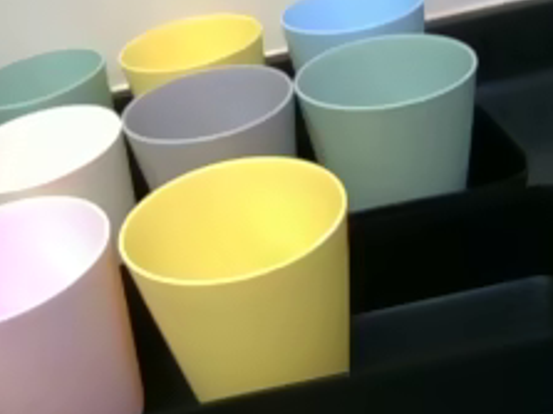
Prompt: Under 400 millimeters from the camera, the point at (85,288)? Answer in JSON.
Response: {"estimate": true}

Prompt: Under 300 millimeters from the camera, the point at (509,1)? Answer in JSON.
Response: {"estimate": false}

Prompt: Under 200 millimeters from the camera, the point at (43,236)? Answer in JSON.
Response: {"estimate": false}

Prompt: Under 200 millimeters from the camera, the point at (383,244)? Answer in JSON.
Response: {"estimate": false}

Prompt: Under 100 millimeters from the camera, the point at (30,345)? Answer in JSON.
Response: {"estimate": false}

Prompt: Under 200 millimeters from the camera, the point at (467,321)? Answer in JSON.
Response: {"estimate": false}

